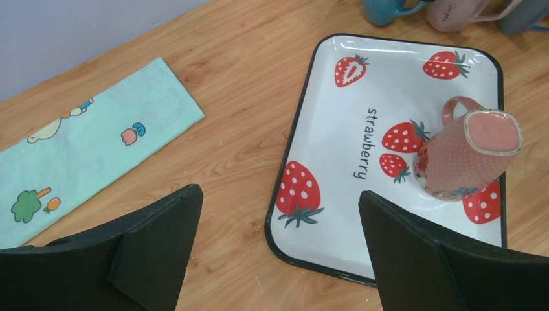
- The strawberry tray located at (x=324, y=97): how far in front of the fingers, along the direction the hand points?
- 257 mm forward.
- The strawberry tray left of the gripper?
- no
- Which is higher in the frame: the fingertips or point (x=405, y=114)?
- In the frame, point (x=405, y=114) appears higher than the fingertips.
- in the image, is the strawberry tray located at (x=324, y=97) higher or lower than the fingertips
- The strawberry tray located at (x=324, y=97) is higher in the image.
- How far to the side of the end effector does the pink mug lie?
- Estimate: 180 mm to the right.
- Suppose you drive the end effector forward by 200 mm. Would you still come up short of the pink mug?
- no
